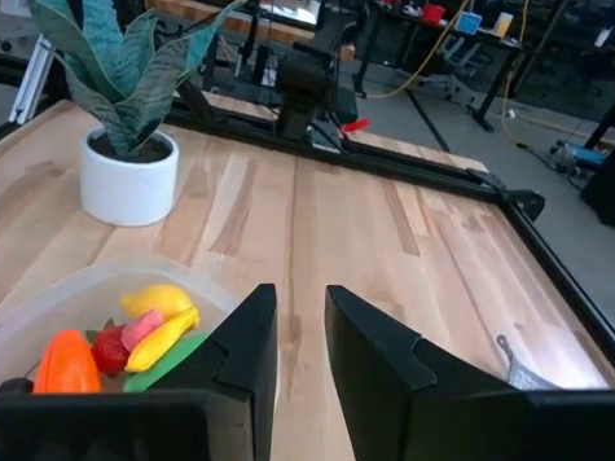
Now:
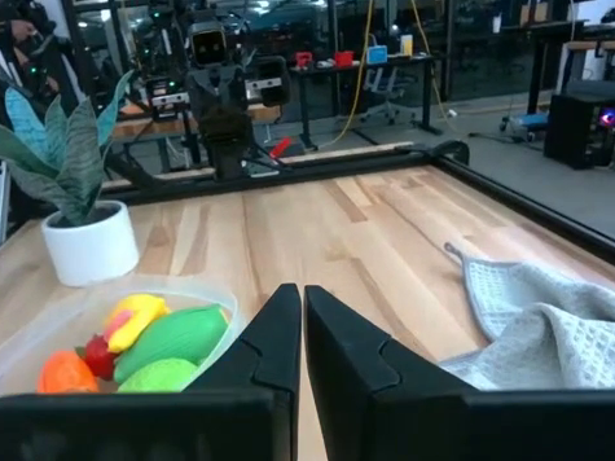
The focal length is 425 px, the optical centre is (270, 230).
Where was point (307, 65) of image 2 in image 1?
[393, 4]
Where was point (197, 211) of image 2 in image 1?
[244, 164]
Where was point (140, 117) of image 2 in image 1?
[209, 2]
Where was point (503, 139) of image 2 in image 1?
[547, 162]
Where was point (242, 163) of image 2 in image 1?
[308, 128]
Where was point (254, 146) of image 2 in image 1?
[326, 111]
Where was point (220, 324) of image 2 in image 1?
hidden
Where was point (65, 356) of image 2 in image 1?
[74, 342]
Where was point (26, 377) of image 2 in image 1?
[25, 347]
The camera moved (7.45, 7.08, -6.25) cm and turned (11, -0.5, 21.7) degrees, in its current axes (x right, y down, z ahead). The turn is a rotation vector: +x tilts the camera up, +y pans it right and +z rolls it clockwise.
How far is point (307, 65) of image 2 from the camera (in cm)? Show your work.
Same point in image 1: (393, 4)
Lens distortion: small
Corrected for the turn = (393, 4) rotated by (-11, 0.5, -21.7) degrees = (316, 71)
Disparity in x = 316 - 307 = 9 px, too small to triangulate
Depth by eye ≈ 414.2 cm
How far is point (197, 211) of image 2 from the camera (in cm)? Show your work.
Same point in image 1: (244, 164)
Lens distortion: small
Corrected for the turn = (244, 164) rotated by (-11, 0.5, -21.7) degrees = (241, 258)
Disparity in y = 258 - 211 = 47 px
Pixels from centre = 258 - 230 = 28 px
Depth = (focal length · move down - pixels from centre · move ahead) / disparity = (425 · 7.08 - 28 · (-6.25)) / 47 = (3009 - (-175)) / 47 = 3184 / 47 = 67.7 cm
